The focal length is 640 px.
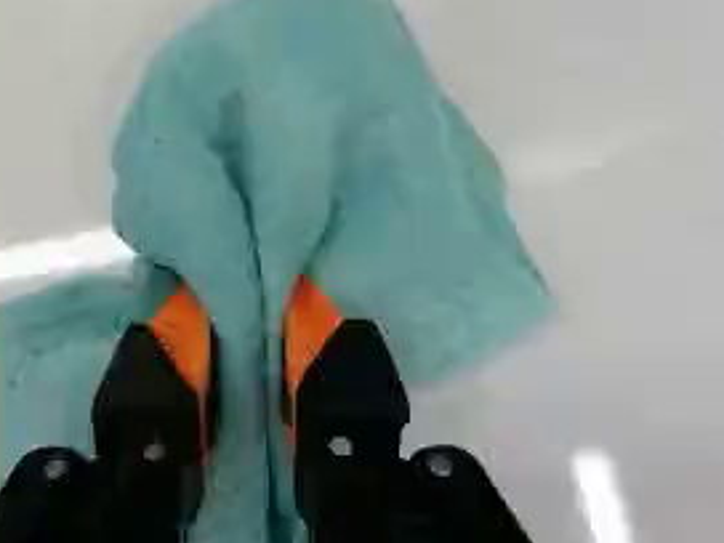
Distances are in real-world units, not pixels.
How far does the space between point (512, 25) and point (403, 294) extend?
11.4 centimetres

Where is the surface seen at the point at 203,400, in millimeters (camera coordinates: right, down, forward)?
(-33, 27, 133)

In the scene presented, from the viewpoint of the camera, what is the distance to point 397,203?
199mm

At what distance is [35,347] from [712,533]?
22.1cm

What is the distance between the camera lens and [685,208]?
24.4 cm

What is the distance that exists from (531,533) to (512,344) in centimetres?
5.8

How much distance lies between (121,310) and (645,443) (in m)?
0.175

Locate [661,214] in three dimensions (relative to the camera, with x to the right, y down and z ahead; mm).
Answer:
(102, -22, 243)

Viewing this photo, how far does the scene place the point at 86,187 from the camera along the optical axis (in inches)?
8.15

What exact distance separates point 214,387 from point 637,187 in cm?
17.2

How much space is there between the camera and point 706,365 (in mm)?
240

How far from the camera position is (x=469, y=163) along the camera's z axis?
21.0cm

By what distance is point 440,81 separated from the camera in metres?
0.232

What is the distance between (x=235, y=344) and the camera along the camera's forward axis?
14.7 cm

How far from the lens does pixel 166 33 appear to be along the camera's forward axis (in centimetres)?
21.6

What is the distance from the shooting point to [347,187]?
193 mm

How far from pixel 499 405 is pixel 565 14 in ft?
0.471

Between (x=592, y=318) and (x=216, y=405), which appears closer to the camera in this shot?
(x=216, y=405)

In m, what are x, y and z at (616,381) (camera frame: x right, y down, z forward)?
(0.081, 0.035, 0.234)
